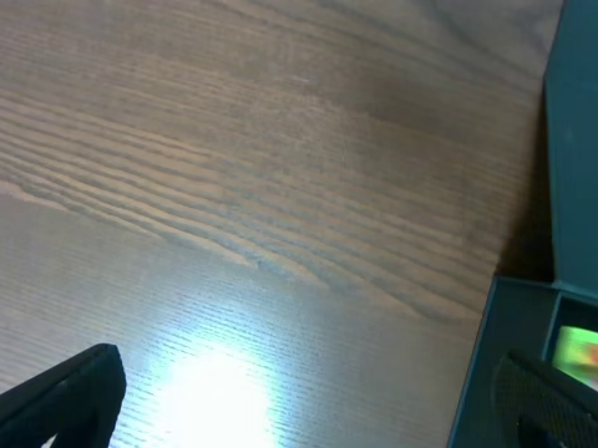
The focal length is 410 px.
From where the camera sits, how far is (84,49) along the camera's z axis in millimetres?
333

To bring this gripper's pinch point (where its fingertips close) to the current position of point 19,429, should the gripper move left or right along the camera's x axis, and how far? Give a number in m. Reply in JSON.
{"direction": "left", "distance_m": 0.045}

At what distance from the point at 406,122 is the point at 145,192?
0.709 ft

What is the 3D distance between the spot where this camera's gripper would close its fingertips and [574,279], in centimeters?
21.2

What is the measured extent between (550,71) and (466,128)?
82 millimetres

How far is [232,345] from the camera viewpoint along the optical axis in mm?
319

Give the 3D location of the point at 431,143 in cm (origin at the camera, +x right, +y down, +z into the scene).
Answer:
(10.5, -6.4, 31.9)

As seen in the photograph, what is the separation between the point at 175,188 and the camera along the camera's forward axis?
0.325 m

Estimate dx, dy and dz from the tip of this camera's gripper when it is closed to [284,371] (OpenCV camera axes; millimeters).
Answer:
(-12, 82, 221)

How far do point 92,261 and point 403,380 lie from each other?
10.34 inches

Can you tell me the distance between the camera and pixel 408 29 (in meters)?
0.323

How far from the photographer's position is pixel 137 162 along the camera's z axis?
0.327 m

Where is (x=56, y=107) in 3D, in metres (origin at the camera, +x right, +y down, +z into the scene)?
(-0.198, -0.095, 0.332)

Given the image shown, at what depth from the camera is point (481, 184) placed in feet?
1.037

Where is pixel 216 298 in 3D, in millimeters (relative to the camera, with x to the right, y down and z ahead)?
(-65, 58, 321)

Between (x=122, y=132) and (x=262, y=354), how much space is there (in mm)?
210

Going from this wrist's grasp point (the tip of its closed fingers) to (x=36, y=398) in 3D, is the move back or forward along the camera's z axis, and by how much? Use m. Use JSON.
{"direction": "back", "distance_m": 0.027}

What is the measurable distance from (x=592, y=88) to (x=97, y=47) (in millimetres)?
401

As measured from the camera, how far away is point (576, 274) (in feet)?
0.768

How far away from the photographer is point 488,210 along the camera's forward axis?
1.034ft

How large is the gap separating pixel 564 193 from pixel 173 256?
0.940 ft

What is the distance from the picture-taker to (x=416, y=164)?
0.319m
